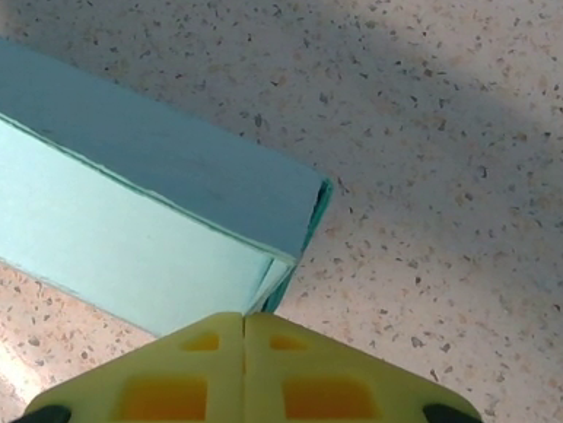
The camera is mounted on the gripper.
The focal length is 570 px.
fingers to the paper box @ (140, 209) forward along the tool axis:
1.8 centimetres
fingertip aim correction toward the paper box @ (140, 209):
left 1.8 centimetres; up 1.4 centimetres
